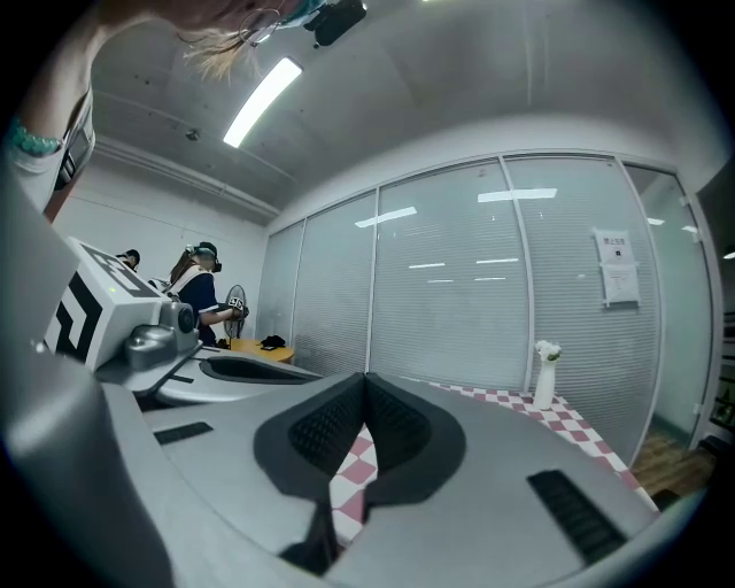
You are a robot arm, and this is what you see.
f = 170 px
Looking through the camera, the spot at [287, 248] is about 7.4 ft away.
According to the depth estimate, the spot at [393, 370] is 3.9 ft from the camera.
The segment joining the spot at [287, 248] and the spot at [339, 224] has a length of 3.2 ft.
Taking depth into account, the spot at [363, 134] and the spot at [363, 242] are 5.3 ft apart.
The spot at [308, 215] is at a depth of 6.8 ft.
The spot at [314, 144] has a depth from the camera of 6.9 ft.
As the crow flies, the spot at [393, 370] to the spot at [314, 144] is 10.2 ft.
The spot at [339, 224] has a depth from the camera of 5.7 ft.
